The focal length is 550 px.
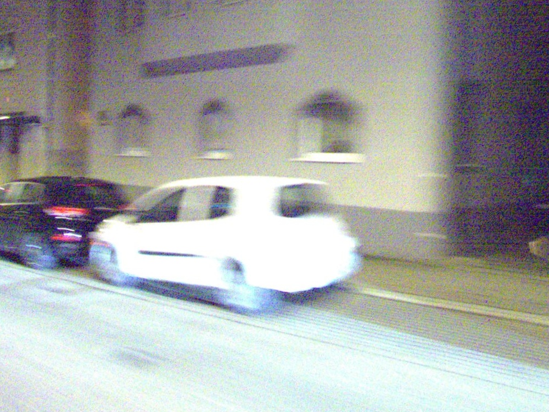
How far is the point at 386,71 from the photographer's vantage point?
8949 millimetres

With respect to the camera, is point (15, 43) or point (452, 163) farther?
point (15, 43)

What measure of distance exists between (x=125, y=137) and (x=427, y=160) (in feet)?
26.9

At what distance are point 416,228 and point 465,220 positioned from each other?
1654 mm

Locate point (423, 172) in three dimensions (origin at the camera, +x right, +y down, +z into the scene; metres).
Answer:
(2.33, -0.53, 8.68)

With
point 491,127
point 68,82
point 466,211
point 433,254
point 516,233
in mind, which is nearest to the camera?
point 433,254

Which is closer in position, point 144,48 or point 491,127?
point 491,127

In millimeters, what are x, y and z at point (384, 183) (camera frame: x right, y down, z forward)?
(1803, -364, 9098)

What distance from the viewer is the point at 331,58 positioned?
9.59 meters

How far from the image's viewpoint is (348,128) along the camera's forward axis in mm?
10140

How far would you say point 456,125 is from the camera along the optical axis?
9012mm

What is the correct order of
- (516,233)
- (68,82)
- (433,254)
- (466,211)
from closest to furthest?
(433,254) < (466,211) < (516,233) < (68,82)

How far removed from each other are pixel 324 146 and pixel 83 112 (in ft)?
34.4

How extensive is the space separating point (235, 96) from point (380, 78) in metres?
3.27

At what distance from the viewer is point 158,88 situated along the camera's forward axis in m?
12.6

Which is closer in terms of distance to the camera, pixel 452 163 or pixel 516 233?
pixel 452 163

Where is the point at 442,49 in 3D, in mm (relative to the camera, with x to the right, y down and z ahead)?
(2684, -2442, 8732)

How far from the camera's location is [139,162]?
13205 millimetres

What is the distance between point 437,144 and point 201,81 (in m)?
5.34

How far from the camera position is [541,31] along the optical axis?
527 inches

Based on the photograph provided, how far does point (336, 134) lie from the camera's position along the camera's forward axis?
1032 centimetres

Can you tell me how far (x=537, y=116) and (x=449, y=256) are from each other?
638 cm

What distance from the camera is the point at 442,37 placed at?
28.7ft
